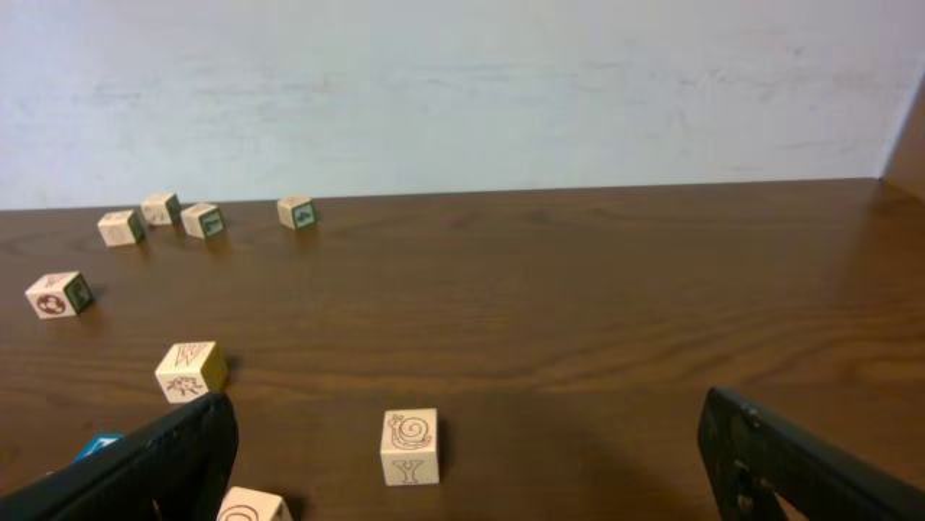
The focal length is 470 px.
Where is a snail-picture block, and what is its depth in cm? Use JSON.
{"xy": [409, 426], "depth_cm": 26.0}
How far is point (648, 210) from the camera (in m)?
0.552
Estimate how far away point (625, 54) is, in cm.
53.2
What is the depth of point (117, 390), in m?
0.332
